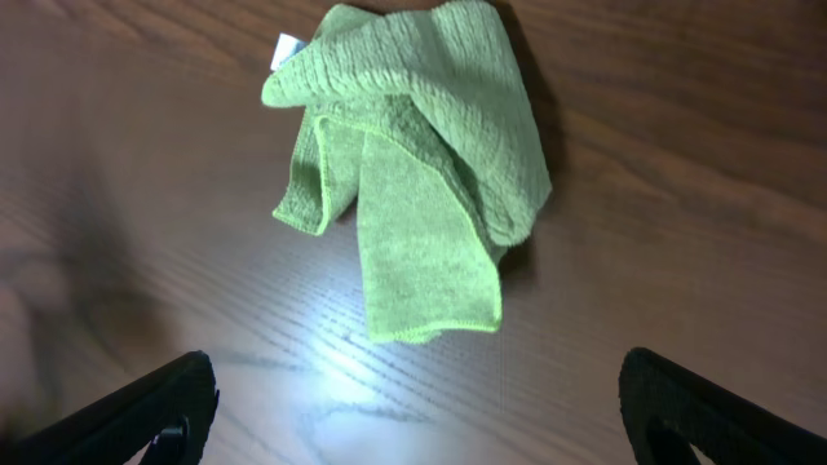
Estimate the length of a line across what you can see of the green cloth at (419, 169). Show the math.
True size ≈ 14.8 cm
Edge pixels: (290, 182), (543, 157)
Apparent size = √((543 − 290)² + (182 − 157)²) = 254 px
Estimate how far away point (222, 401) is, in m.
0.311
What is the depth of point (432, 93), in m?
0.187
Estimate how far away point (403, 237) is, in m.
0.231
